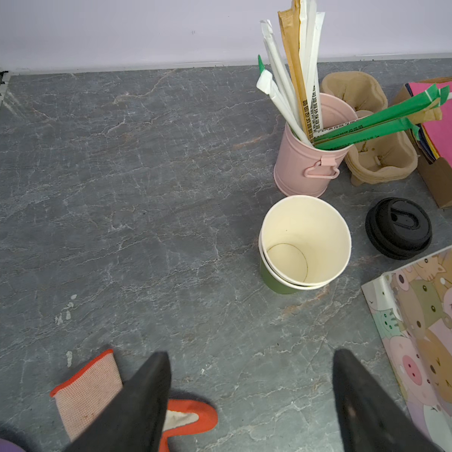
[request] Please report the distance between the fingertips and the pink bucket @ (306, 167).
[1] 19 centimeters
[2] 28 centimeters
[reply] [2] 28 centimeters
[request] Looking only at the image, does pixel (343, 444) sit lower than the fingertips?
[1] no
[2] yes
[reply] [2] yes
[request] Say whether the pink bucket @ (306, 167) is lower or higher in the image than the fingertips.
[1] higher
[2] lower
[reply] [1] higher
